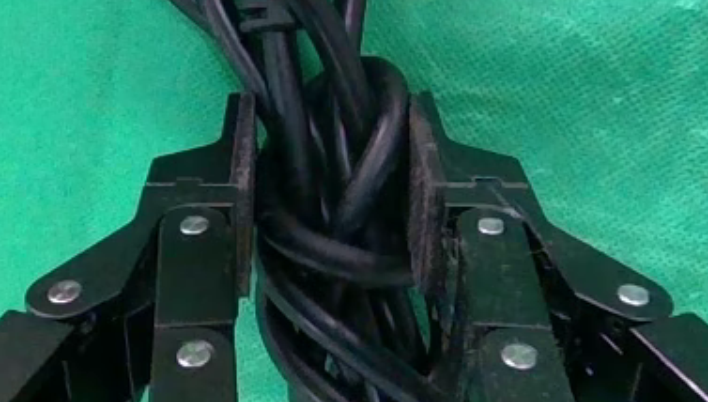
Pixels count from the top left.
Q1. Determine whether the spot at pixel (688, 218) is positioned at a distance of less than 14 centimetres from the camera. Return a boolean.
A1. False

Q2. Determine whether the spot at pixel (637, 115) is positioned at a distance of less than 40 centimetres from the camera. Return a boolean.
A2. True

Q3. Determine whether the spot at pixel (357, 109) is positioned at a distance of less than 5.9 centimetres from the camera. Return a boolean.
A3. False

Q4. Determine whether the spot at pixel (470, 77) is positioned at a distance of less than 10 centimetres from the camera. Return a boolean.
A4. False

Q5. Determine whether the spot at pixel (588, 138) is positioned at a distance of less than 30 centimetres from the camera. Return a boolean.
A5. True

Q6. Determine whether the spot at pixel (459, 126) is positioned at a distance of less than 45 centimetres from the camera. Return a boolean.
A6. True

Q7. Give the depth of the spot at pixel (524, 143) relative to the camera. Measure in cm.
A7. ~18.2 centimetres.

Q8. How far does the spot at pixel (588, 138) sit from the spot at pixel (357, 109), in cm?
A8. ~5.9 centimetres.

